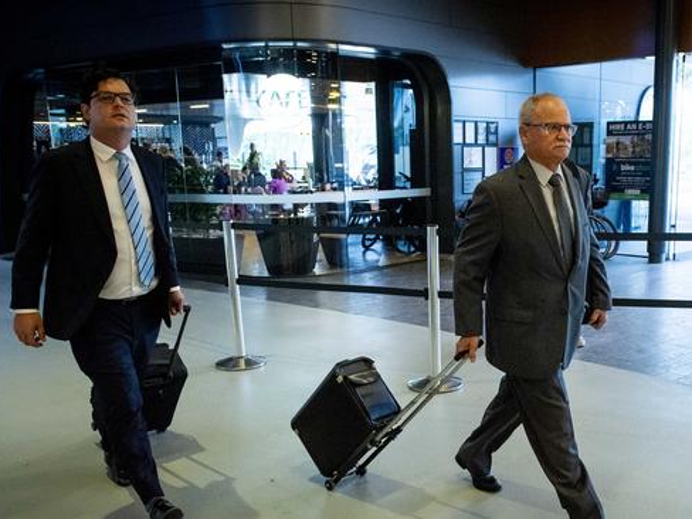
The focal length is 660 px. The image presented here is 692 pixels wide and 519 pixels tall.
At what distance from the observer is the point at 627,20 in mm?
9029

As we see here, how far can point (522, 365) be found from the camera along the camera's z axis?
2261mm

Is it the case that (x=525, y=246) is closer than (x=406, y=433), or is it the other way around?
(x=525, y=246)

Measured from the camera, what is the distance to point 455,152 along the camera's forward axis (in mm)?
9791

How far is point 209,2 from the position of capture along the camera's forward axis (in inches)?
311

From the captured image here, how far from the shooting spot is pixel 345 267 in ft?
29.6

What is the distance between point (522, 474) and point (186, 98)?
7.22 metres

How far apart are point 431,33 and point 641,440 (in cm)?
723

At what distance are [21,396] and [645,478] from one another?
3773mm

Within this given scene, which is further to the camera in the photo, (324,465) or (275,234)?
(275,234)

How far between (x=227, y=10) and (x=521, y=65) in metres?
5.02

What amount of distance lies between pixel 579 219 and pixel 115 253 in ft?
5.71

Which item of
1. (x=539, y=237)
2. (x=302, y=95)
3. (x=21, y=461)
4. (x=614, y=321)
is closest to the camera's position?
(x=539, y=237)

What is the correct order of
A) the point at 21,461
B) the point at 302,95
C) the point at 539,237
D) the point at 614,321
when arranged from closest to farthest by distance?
the point at 539,237 → the point at 21,461 → the point at 614,321 → the point at 302,95

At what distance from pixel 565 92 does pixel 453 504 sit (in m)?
9.35

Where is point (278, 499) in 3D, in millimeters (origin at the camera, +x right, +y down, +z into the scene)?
(-291, 1046, 2901)

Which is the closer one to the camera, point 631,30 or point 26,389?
point 26,389

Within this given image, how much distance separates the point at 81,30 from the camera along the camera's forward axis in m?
9.61

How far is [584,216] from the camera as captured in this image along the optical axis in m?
2.38

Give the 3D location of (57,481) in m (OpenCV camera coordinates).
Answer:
(-1.36, 1.05, 3.22)

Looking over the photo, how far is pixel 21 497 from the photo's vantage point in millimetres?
3092

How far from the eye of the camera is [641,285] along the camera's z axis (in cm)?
733

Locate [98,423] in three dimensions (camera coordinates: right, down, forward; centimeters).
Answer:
(-114, 76, 314)
